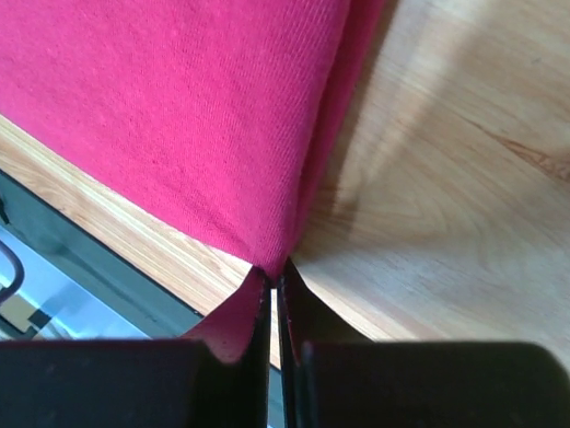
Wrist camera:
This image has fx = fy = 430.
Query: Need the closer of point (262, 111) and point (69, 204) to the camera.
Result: point (262, 111)
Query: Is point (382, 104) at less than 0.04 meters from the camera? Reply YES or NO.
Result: NO
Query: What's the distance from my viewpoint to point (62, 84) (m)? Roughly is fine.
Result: 0.13 meters
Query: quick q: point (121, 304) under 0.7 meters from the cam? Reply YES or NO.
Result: YES
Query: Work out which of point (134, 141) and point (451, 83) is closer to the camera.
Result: point (451, 83)
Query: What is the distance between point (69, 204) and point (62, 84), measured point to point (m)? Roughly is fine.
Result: 0.13 meters
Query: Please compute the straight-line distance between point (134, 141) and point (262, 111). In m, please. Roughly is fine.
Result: 0.06 meters
